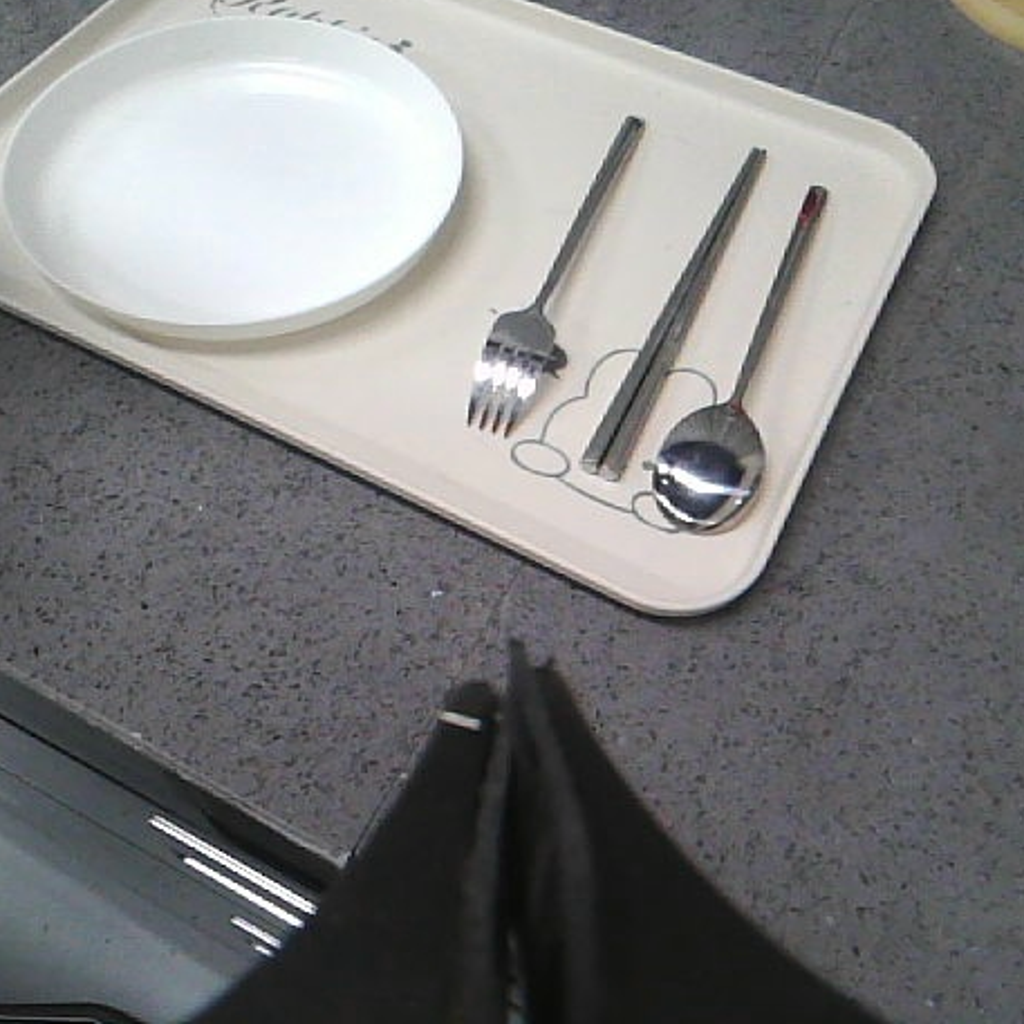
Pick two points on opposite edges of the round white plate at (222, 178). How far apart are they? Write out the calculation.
Actual size ≈ 18.1 cm
Edge pixels: (5, 179), (458, 179)
Size in the image = 458 − 5 = 453 px
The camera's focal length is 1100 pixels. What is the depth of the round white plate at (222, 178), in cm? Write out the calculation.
Depth = focal length × actual size / size in the image = 1100 × 18.1 / 453 = 44.0 cm
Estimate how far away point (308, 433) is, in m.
0.397
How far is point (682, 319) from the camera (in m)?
0.429
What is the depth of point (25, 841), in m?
1.147
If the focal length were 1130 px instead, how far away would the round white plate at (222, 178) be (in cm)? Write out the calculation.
Depth = focal length × actual size / size in the image = 1130 × 18.1 / 453 = 45.2 cm
